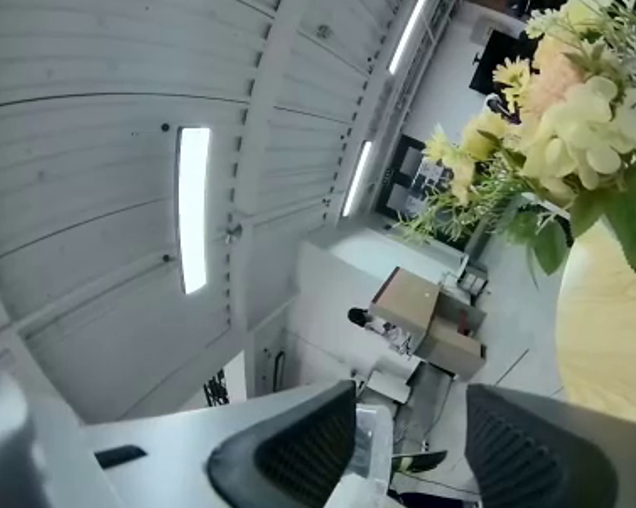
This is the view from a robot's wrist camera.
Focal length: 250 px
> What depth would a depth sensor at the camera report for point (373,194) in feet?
16.3 feet.
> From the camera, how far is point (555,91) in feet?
0.3 feet.
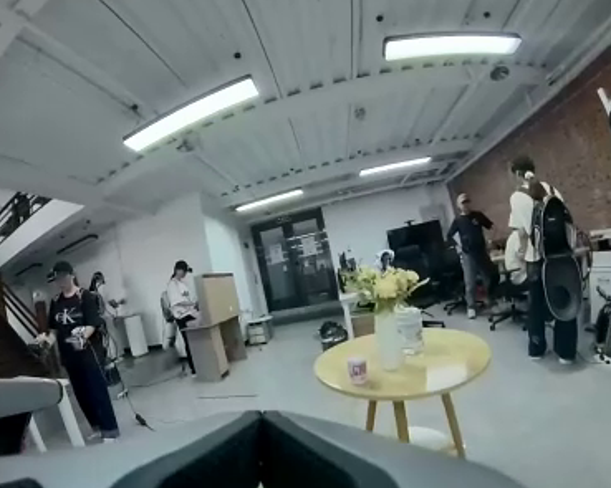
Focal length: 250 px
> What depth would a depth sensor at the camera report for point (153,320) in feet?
12.4 feet.
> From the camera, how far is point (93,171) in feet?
8.3 feet.
